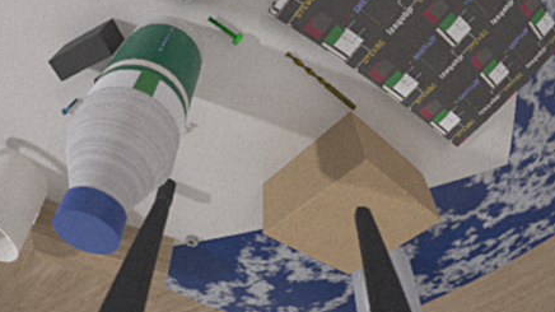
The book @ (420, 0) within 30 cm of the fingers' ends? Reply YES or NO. YES
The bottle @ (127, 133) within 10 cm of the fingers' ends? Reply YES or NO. YES
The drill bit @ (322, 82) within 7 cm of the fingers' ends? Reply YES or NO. NO
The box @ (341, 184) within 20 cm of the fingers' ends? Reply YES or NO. YES
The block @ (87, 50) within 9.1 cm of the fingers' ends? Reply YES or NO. NO
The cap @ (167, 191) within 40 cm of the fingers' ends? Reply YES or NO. YES
